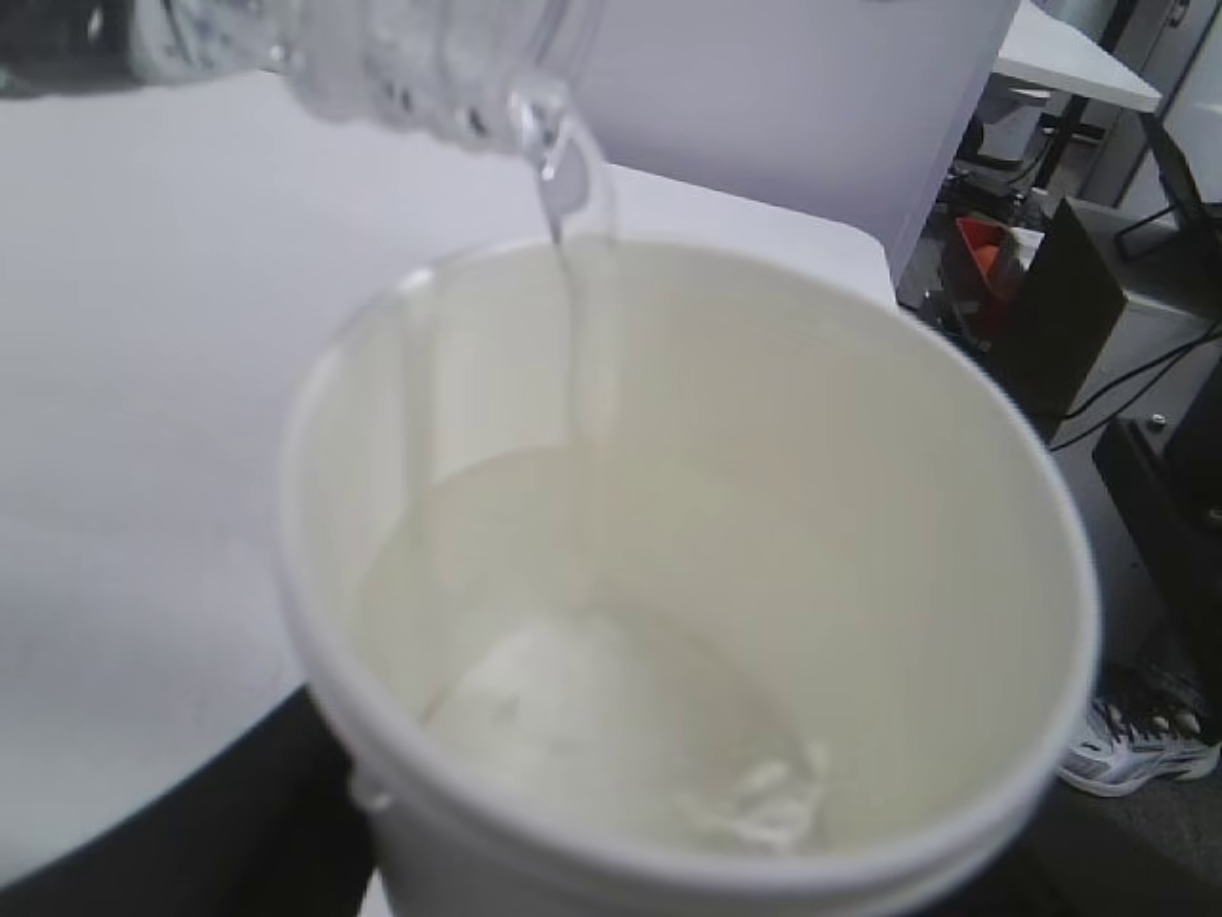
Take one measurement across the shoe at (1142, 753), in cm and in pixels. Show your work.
Actual size: about 14.6 cm
Opposite edges: (1123, 795), (1171, 695)
Apparent size = sqrt((1171 - 1123)^2 + (795 - 695)^2) = 111 px
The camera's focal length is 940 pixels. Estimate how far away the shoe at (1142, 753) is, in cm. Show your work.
Depth = focal length * actual size / apparent size = 940 * 14.6 / 111 = 123.6 cm
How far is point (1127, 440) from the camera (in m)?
0.36
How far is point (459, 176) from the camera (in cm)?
57.3
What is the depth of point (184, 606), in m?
0.27
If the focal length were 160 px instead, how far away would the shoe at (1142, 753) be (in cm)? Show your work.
Depth = focal length * actual size / apparent size = 160 * 14.6 / 111 = 21.0 cm
